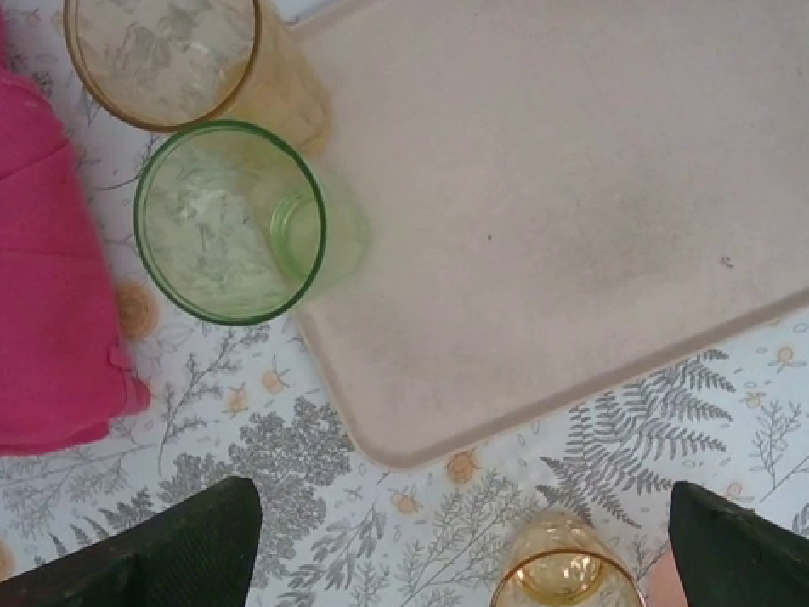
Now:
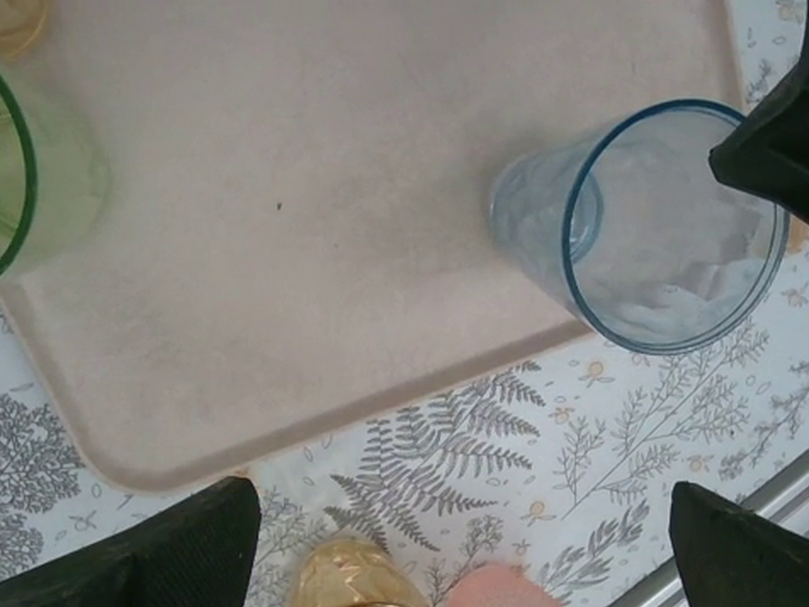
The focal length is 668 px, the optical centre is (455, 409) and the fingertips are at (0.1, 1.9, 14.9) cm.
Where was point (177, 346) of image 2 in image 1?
[417, 354]
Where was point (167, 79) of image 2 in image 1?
[406, 154]
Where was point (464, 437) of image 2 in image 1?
[658, 423]
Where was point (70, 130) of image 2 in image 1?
[342, 199]
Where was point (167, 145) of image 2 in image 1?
[407, 202]
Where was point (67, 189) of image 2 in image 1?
[340, 240]
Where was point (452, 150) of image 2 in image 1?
[630, 172]
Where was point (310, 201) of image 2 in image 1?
[513, 230]
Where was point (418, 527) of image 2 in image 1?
[620, 505]
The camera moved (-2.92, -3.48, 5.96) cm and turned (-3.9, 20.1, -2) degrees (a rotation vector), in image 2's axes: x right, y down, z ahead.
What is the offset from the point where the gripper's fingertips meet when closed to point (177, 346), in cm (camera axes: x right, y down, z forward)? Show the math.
In image 1: (417, 354)
Lens distortion: small
Corrected for the turn = (417, 354) rotated by (3.9, -20.1, 2) degrees = (168, 295)
Parallax in y = 295 - 346 = -51 px
Pixels from centre = 295 - 409 = -114 px
Depth = (focal length * move down - pixels from centre * move ahead) / parallax = (668 * (-3.48) - (-114) * 5.96) / (-51) = (-2324.64 - (-679.44)) / (-51) = -1645.2 / (-51) = 32.3 cm
Right of the camera = (x - centre x) * depth / focal length = (177 - 455) * 32.3 / 668 = -13.4 cm
Down from the camera = (y - centre y) * depth / focal length = (346 - 409) * 32.3 / 668 = -3.0 cm
Offset = (right, down, depth) - fingertips = (-13.4, -3.0, 32.3) - (0.1, 1.9, 14.9) = (-13.5, -4.9, 17.4) cm
If I closed now, would that point be between the fingertips? no
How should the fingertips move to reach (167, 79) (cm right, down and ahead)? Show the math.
In image 1: (406, 154)
Lens distortion: small, but the parallax is too slight for a reliable depth
Estimated depth ≈ 29.5 cm
Right of the camera ≈ -12.9 cm
Down from the camera ≈ -14.8 cm
Offset = (right, down, depth) - fingertips = (-12.9, -14.8, 29.5) - (0.1, 1.9, 14.9) = (-13.0, -16.7, 14.6) cm
If I closed now, would that point be between the fingertips? no
